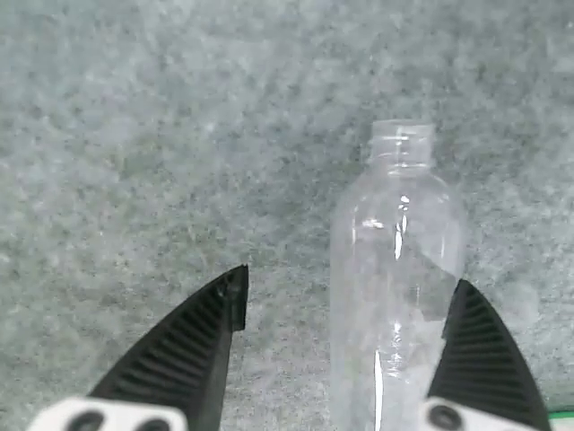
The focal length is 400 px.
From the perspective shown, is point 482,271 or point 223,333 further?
point 482,271

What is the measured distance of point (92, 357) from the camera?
0.520ft

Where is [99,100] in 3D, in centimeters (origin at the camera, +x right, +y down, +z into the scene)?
(-6.2, -3.7, 12.8)

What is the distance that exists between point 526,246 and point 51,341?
0.614 feet

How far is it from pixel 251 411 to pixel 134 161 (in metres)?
0.115

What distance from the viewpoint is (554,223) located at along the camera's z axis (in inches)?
6.17

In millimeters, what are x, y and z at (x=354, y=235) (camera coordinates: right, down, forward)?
(21, 7, 142)

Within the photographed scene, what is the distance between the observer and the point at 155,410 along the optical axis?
7.4 cm

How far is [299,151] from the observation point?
5.45 inches

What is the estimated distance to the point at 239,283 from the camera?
11.9 centimetres

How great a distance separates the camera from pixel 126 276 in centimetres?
14.9

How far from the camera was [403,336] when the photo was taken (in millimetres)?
149

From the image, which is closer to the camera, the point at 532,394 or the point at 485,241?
the point at 532,394

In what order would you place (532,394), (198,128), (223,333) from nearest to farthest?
(532,394) → (223,333) → (198,128)

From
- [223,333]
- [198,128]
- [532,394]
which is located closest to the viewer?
[532,394]

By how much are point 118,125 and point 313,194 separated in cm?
6.8

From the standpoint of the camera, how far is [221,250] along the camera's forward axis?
14.9cm

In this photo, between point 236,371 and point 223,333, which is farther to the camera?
point 236,371

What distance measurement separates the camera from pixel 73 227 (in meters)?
0.141

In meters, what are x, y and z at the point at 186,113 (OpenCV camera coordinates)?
(-0.035, -0.033, 0.131)

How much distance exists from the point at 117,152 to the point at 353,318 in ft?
0.330

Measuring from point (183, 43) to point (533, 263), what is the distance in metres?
0.152

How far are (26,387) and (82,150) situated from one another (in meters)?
0.101
